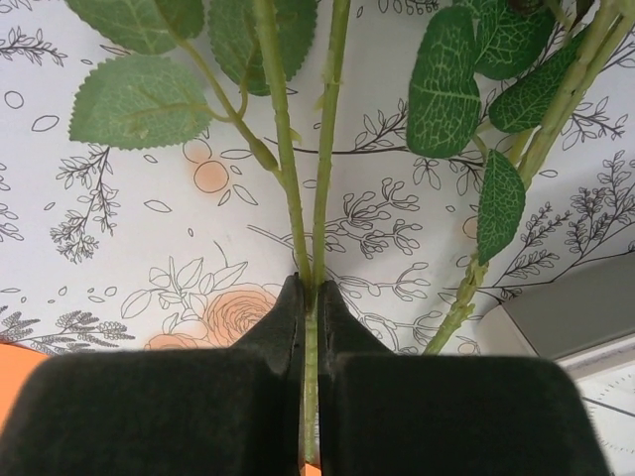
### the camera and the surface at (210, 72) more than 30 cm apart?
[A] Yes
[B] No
B

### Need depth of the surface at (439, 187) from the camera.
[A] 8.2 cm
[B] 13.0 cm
B

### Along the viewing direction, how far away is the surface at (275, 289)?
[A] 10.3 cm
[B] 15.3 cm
B

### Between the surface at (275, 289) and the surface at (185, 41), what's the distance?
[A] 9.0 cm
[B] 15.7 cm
A

